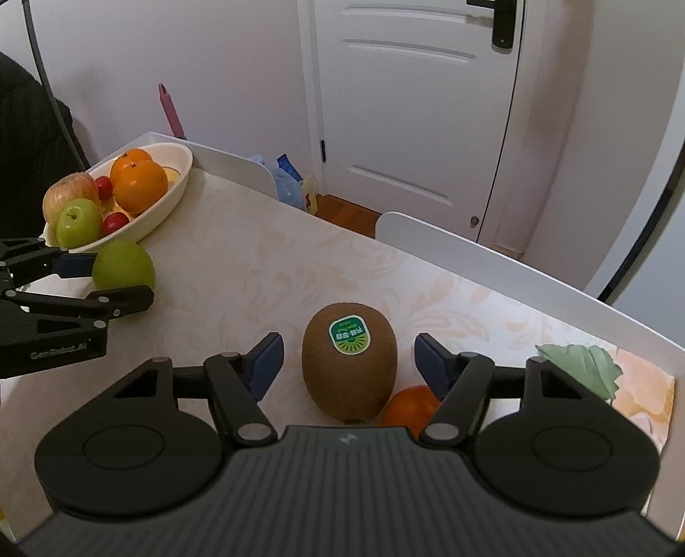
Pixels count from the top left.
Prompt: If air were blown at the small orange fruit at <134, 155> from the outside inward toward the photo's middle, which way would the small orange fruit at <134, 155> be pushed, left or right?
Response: Right.

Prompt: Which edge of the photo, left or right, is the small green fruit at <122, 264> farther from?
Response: Right.

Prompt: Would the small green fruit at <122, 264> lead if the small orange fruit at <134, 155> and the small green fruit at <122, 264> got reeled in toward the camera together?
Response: Yes.

